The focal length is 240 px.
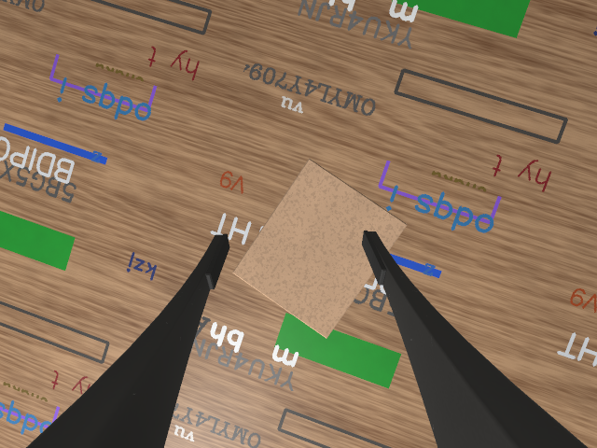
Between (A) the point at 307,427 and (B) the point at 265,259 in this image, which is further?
(A) the point at 307,427

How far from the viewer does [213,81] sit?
0.853 ft

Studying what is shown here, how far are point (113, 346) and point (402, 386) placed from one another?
32.4 cm

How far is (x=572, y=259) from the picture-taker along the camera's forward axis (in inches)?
9.63

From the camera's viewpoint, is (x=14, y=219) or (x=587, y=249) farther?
(x=14, y=219)

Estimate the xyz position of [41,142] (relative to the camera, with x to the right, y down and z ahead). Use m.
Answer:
(-0.290, -0.092, 0.272)

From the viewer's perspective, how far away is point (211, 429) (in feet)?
0.887

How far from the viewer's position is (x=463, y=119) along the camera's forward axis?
0.247 m

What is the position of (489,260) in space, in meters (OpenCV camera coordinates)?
(0.197, 0.038, 0.249)

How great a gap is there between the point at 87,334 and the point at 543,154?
52.7cm

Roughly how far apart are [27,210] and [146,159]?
15.3 centimetres

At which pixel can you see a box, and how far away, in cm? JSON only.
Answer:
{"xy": [316, 248], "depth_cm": 17.2}

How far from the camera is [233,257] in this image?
0.264 metres

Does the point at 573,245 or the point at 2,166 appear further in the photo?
the point at 2,166

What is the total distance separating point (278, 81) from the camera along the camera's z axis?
0.256 metres

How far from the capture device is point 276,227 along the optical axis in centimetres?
17.4

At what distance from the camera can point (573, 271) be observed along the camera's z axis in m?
0.245

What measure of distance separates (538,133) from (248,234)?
1.031ft
